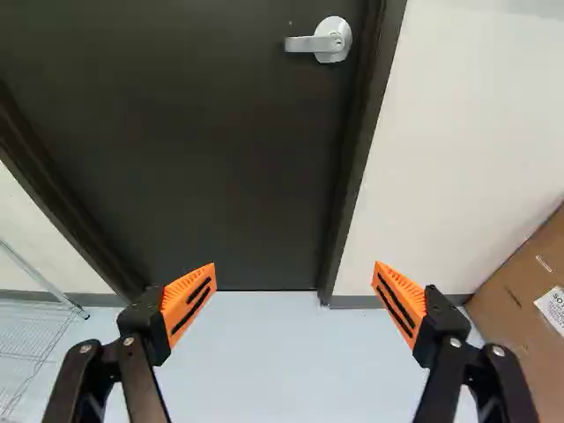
Straight-line distance, the point at (146, 388) to the point at (396, 410), in cm? -> 95.5 cm
Report the depth value at the point at (171, 345). (in cm) -> 12.4 cm
Which of the point at (146, 388) and the point at (220, 75) is at the front, depth-wise? -> The point at (146, 388)
